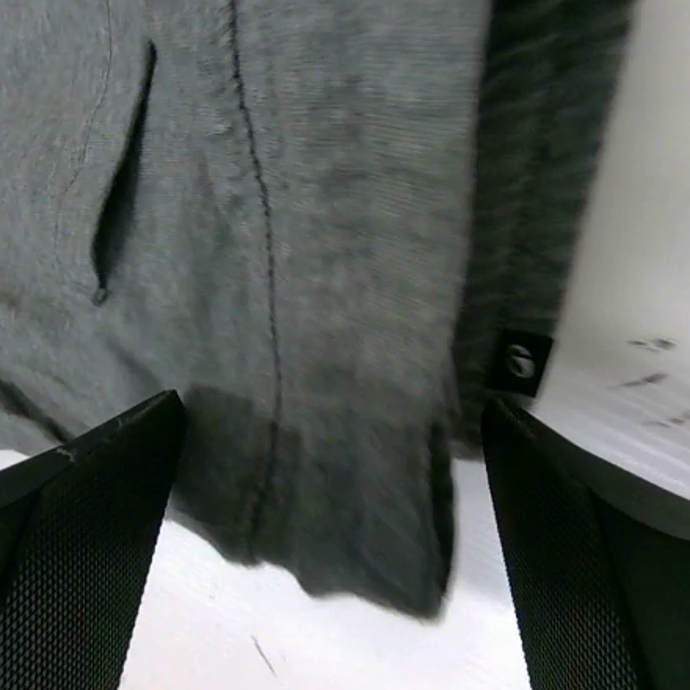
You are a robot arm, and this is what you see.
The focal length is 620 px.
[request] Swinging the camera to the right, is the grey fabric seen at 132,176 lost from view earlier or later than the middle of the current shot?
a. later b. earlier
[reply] b
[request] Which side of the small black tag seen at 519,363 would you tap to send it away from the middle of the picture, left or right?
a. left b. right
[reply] a
